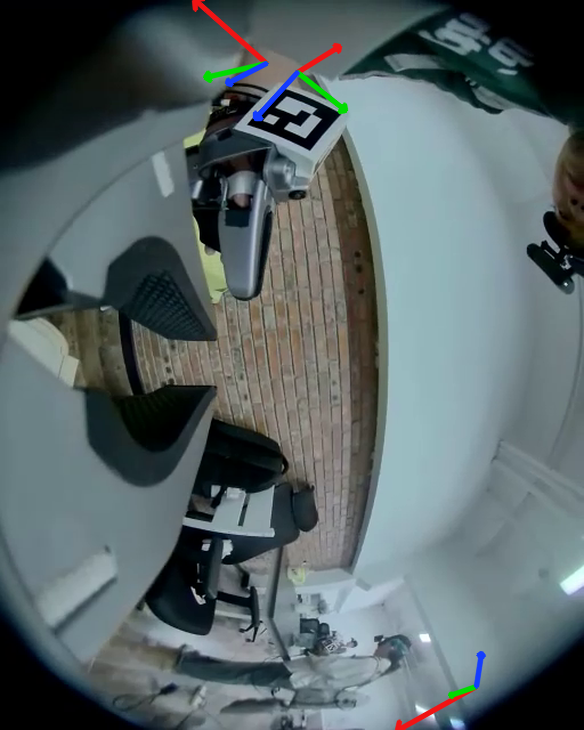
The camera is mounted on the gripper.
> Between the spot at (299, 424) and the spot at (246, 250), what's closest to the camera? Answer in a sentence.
Between the spot at (299, 424) and the spot at (246, 250), the one that comes first in depth is the spot at (246, 250).
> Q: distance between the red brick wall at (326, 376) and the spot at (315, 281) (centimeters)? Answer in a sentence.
Going straight from the red brick wall at (326, 376) to the spot at (315, 281) covers 47.2 cm.
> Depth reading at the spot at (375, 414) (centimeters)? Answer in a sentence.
In this image, the depth of the spot at (375, 414) is roughly 91.9 cm.
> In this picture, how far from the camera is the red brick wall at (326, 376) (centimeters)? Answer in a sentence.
As far as I can tell, the red brick wall at (326, 376) is 86.0 cm from the camera.
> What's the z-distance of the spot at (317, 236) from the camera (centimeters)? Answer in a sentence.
The range from the camera to the spot at (317, 236) is 71.8 cm.
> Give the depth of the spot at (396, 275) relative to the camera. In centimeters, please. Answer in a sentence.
Along the camera's viewing axis, the spot at (396, 275) is 64.7 cm out.
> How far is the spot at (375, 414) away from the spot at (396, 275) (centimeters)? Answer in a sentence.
A string stretched from the spot at (375, 414) to the spot at (396, 275) would measure 73.0 cm.
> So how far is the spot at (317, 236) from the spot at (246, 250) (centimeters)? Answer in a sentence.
The estimated distance from the spot at (246, 250) to the spot at (317, 236) is 81.7 cm.
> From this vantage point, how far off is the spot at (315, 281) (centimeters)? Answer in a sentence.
The spot at (315, 281) is at a depth of 76.3 cm.
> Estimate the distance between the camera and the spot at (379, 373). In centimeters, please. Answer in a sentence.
The estimated depth of the spot at (379, 373) from the camera is 81.9 cm.
